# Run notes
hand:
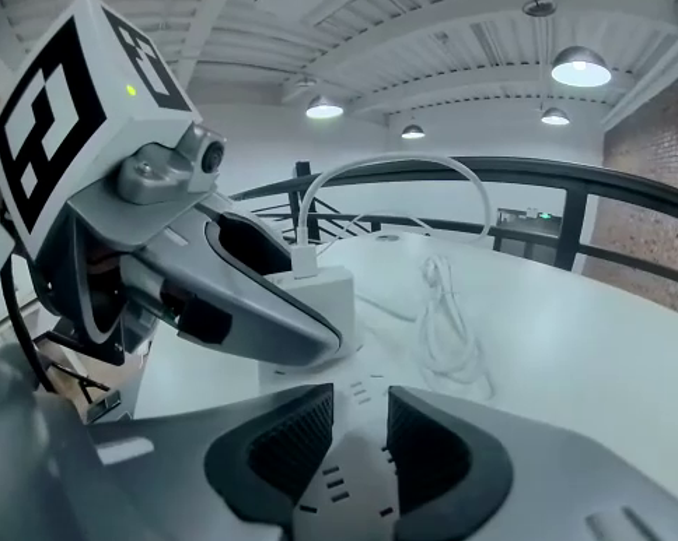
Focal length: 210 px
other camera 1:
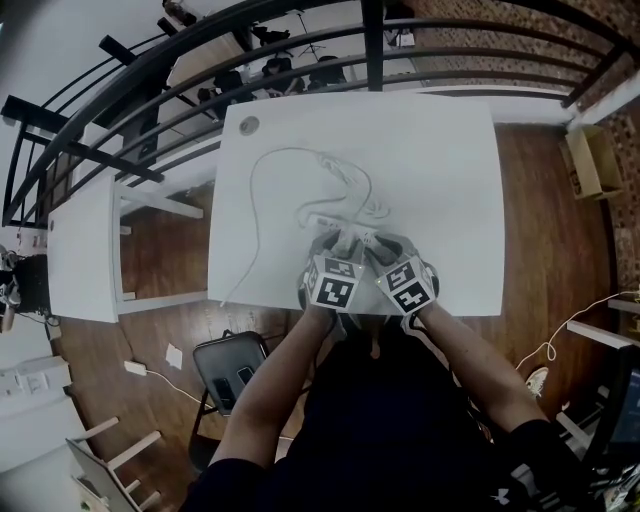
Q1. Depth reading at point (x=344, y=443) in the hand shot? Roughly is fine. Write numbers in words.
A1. nine centimetres

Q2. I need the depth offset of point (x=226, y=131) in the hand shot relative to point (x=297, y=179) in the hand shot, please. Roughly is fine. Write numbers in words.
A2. one hundred seventy-six centimetres

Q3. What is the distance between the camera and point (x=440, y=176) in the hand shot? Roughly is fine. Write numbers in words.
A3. sixty-six centimetres

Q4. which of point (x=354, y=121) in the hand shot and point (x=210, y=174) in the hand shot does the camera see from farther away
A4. point (x=354, y=121) in the hand shot

